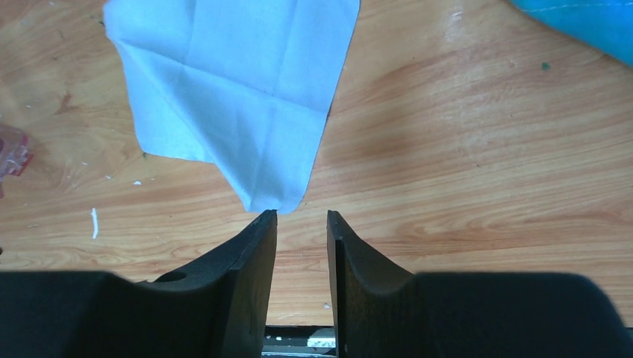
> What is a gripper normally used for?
It is used for grasping and holding objects.
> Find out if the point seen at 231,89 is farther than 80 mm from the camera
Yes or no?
yes
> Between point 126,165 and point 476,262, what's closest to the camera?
point 476,262
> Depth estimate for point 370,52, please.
156 mm
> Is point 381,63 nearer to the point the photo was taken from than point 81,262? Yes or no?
yes
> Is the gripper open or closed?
Open
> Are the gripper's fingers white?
No, the gripper's fingers are black.
